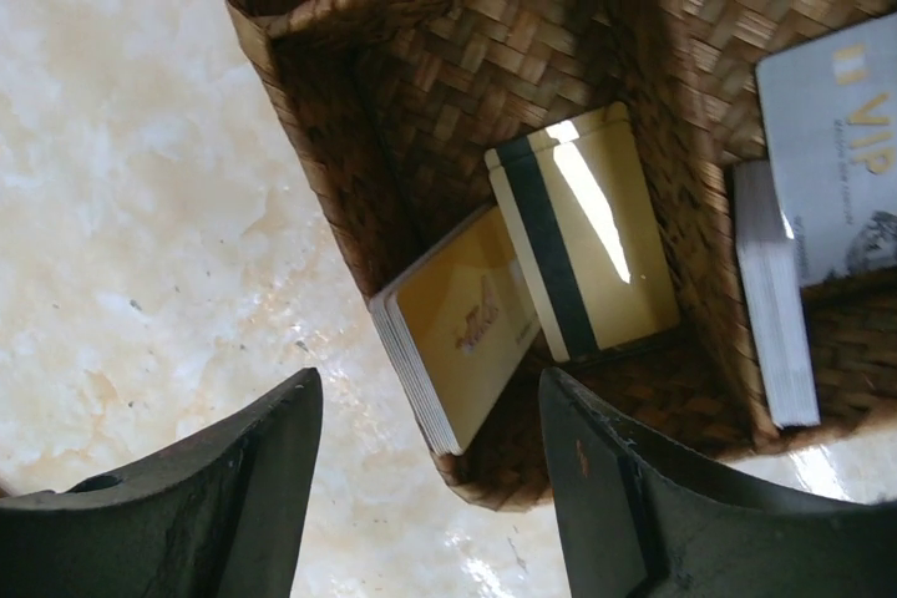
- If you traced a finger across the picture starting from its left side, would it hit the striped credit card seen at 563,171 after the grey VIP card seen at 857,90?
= no
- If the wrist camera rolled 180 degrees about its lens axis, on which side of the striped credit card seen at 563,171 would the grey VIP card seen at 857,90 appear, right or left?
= left
